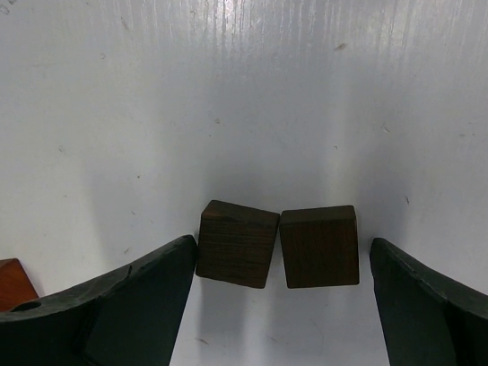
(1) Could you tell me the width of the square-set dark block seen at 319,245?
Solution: I'd estimate 2.9 cm.
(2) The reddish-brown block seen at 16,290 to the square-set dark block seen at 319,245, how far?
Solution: Straight line: 14.6 cm.
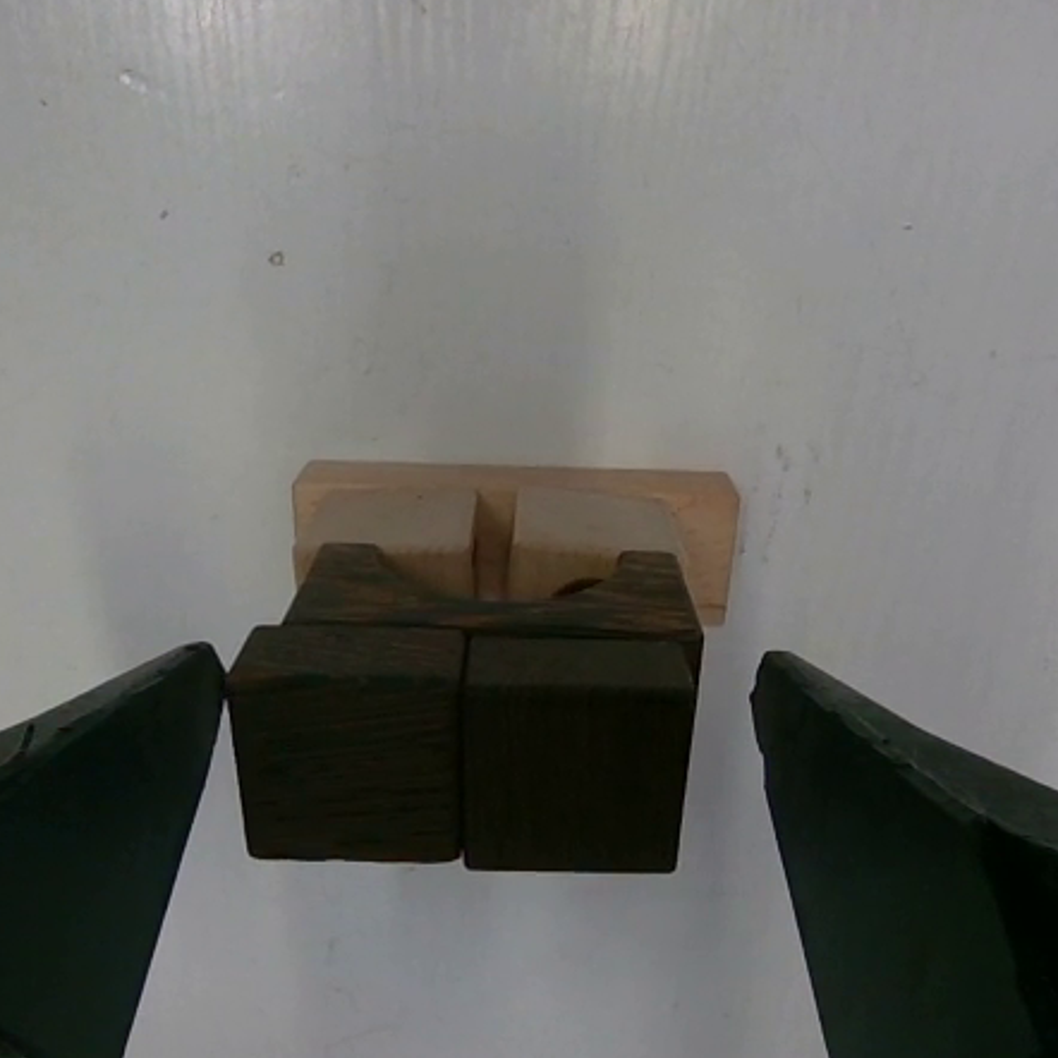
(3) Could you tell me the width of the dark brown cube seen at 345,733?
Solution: I'd estimate 2.8 cm.
